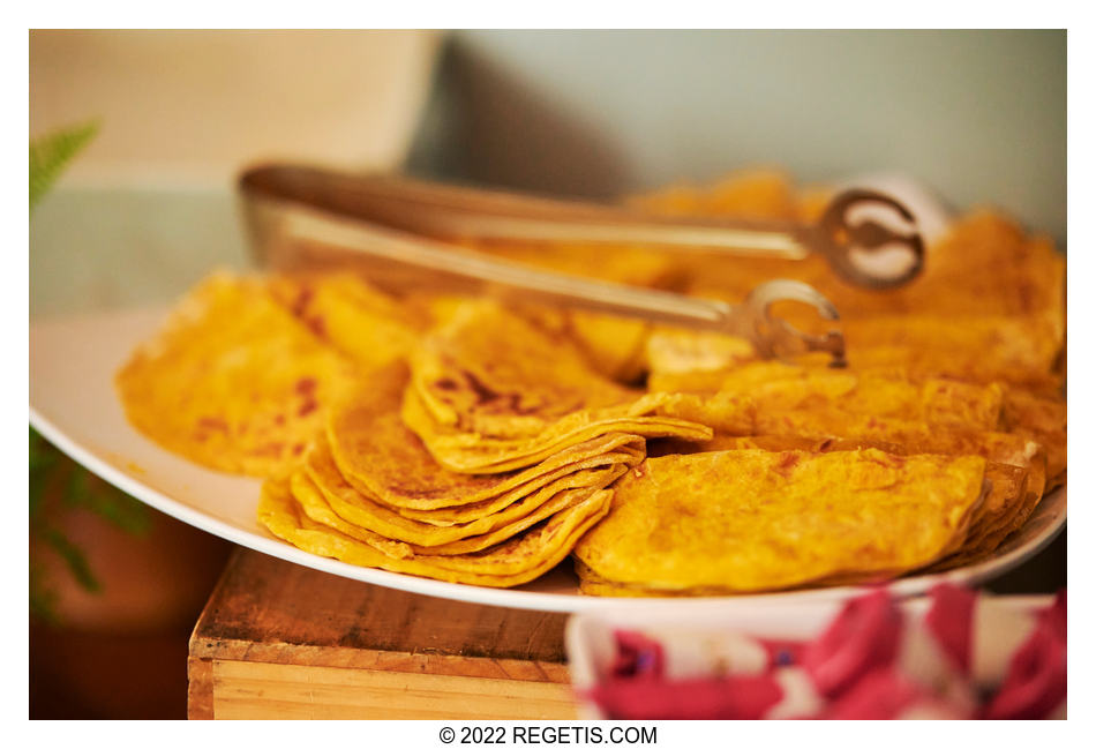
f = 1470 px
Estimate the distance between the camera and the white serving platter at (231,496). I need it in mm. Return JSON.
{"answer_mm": 528}
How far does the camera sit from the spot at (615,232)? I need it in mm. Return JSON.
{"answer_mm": 668}
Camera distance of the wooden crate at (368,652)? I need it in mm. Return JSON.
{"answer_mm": 490}
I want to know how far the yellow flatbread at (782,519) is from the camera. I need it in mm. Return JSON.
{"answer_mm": 448}
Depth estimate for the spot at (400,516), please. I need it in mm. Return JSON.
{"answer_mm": 486}
